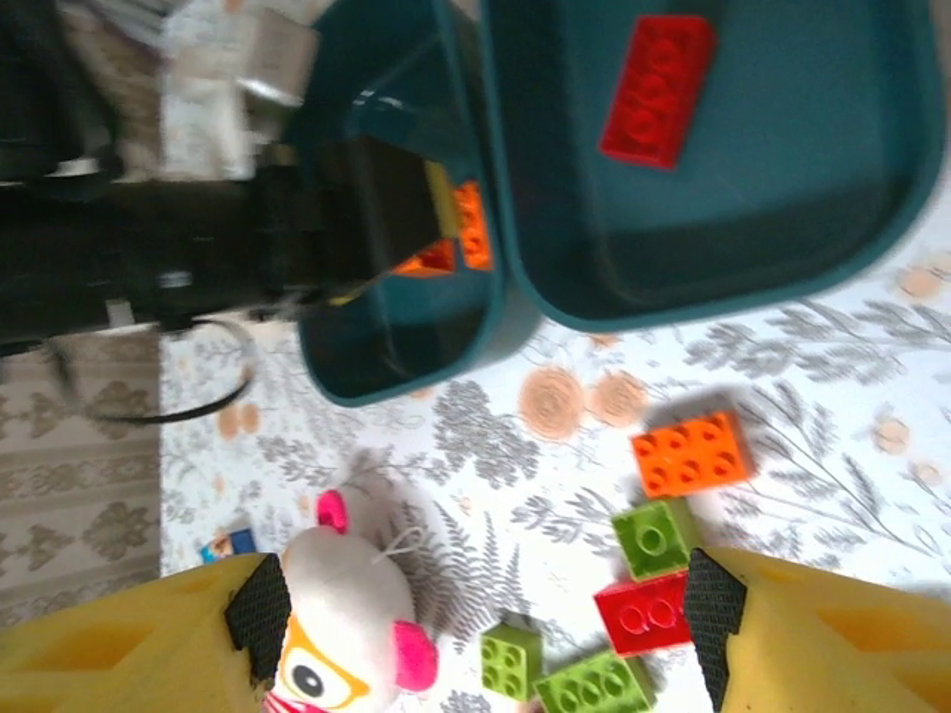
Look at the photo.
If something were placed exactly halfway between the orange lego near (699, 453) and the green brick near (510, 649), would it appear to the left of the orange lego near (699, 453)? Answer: yes
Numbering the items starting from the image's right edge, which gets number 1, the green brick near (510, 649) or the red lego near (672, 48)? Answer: the red lego
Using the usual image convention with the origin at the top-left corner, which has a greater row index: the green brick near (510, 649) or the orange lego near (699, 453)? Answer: the green brick
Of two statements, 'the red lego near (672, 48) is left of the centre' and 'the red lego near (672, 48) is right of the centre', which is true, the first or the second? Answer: the second
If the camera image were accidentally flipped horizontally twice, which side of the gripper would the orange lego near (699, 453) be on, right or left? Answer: right
